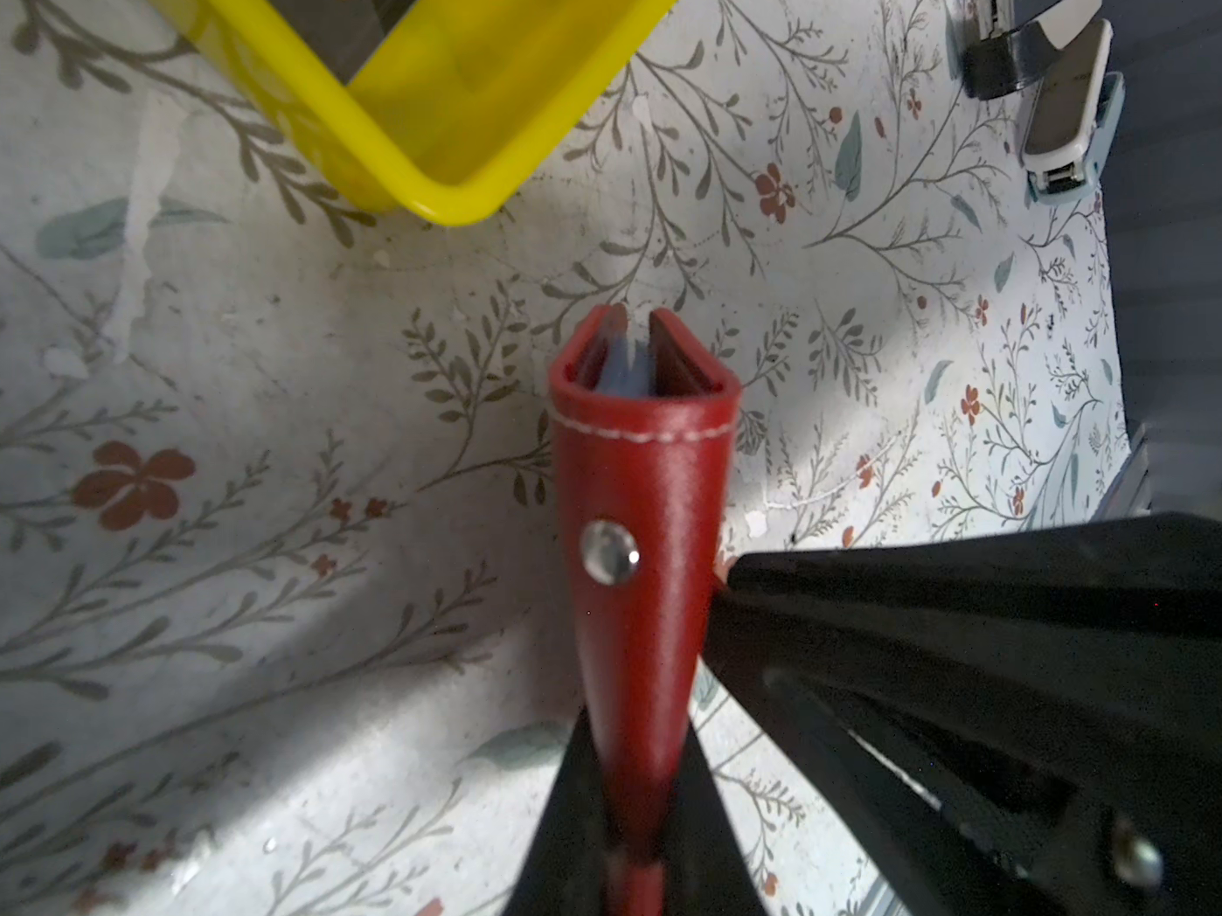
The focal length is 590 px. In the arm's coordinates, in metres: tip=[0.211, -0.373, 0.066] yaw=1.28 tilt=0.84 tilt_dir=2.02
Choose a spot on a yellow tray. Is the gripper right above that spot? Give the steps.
Yellow tray: pixel (545, 2)
Where the gripper would land: (494, 652)
Offset right in the picture ≈ 0.006 m
Offset up in the picture ≈ 0.137 m
Picture right, in the arm's axes = (cos(yaw), sin(yaw)) = (cos(1.28), sin(1.28)) = (0.287, 0.958)
Picture up, in the arm's axes = (-sin(yaw), cos(yaw)) = (-0.958, 0.287)
Move = offset right * picture right + offset up * picture up = 0.006 * (0.287, 0.958) + 0.137 * (-0.958, 0.287) = (-0.130, 0.045) m
Target = tip + move = (0.211, -0.373) + (-0.130, 0.045) = (0.081, -0.328) m
Distance to move = sqrt((-0.130)^2 + 0.045^2) = 0.138 m
Lined up (within 0.02 m)? 0.138 >= 0.02, so no
